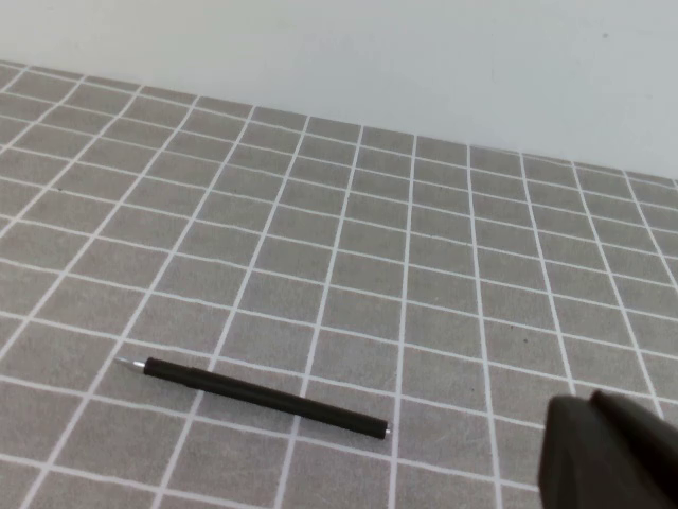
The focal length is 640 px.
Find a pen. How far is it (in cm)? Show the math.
Pixel: (192, 376)
Edge pixels: (118, 357), (389, 430)
Size in the image = √((389 - 118)² + (430 - 357)²) = 281 px
Physical size ≈ 15.9 cm
Depth = focal length × physical size / size in the image = 640 × 15.9 / 281 = 36.2 cm
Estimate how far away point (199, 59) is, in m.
0.617
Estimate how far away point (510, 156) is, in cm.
68.6
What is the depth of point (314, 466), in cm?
34.0
